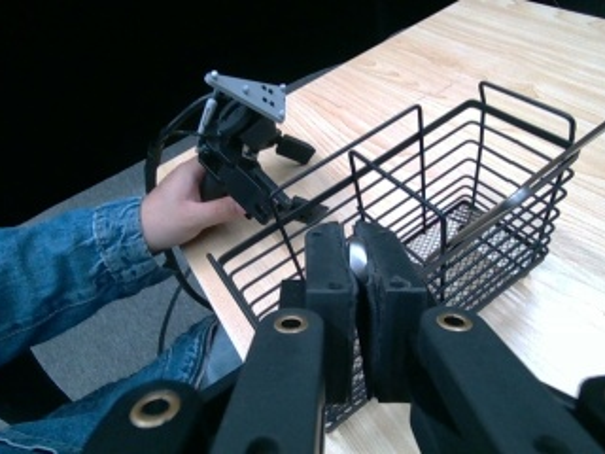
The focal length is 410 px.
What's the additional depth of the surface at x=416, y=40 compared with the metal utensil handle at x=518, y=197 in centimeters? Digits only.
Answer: 38.0
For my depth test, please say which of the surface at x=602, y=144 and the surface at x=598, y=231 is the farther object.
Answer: surface at x=602, y=144
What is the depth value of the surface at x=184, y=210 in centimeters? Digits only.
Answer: 38.7
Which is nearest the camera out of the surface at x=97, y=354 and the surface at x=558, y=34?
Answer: surface at x=558, y=34
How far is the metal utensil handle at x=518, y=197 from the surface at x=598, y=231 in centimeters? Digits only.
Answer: 17.5
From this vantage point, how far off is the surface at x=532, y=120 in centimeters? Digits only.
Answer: 42.9
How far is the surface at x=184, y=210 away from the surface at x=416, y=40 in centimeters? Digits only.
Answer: 42.7
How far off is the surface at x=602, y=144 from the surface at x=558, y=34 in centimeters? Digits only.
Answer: 22.0
